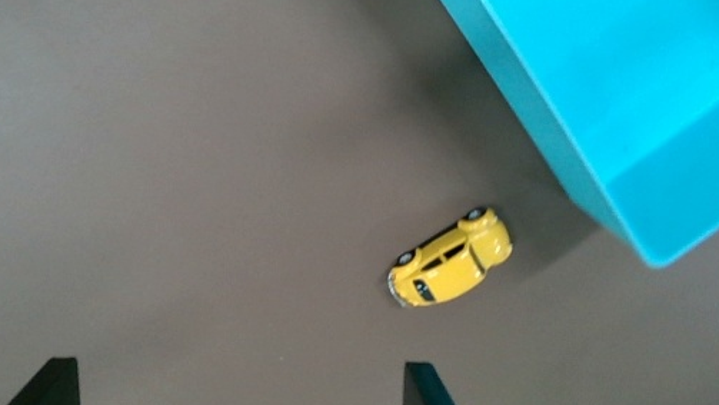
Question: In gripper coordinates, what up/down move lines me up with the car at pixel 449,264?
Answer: down 4.8 cm

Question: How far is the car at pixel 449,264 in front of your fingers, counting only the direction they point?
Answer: 28.2 cm

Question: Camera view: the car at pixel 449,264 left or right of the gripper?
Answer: right

